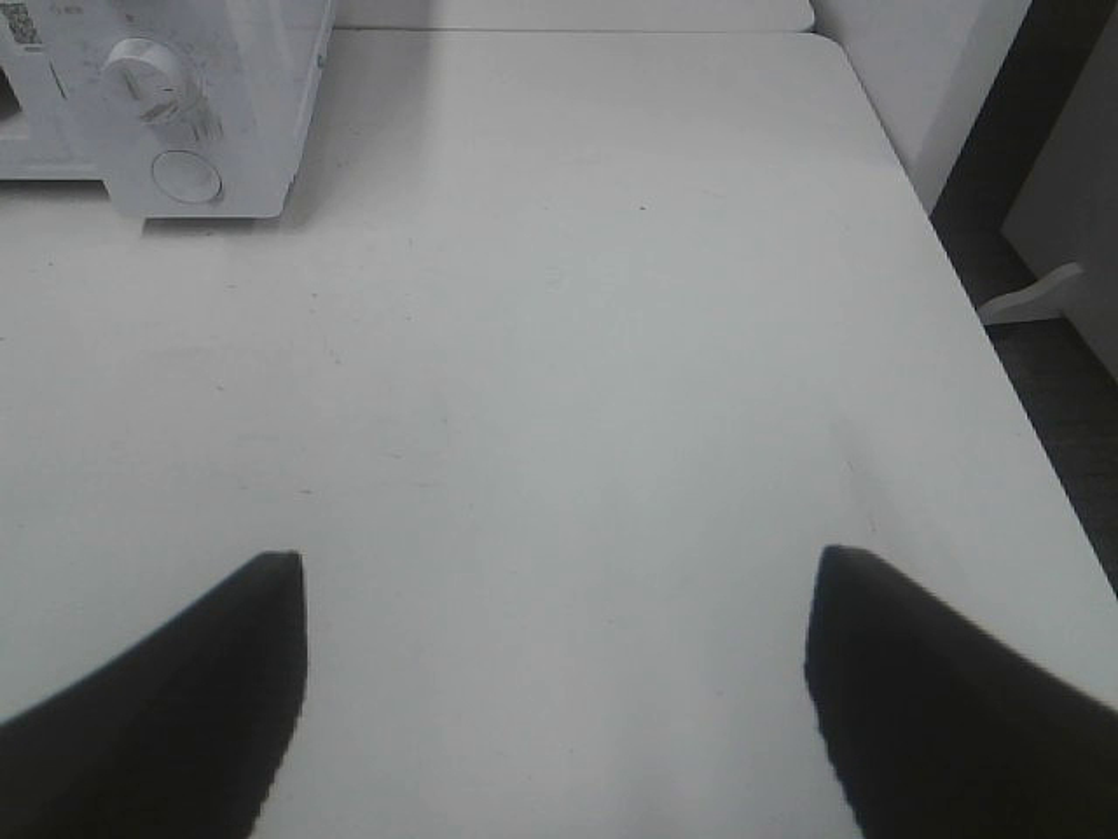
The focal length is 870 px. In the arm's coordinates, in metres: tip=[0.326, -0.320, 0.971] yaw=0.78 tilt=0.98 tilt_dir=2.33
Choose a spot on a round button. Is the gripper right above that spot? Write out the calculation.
Round button: pixel (184, 175)
Going straight down, the gripper lands: below the image
Gap right in the image ≈ -0.192 m
Gap up in the image ≈ 0.331 m
Image right, in the arm's axes = (cos(yaw), sin(yaw)) = (cos(0.78), sin(0.78)) = (0.711, 0.703)
Image up, in the arm's axes = (-sin(yaw), cos(yaw)) = (-0.703, 0.711)
Move = gap right * image right + gap up * image up = -0.192 * (0.711, 0.703) + 0.331 * (-0.703, 0.711) = (-0.369, 0.100) m
Goal = tip + move = (0.326, -0.320) + (-0.369, 0.100) = (-0.043, -0.220) m
Length of the move = sqrt((-0.369)^2 + 0.100^2) = 0.382 m
Lined up (within 0.02 m)? 0.382 >= 0.02, so no
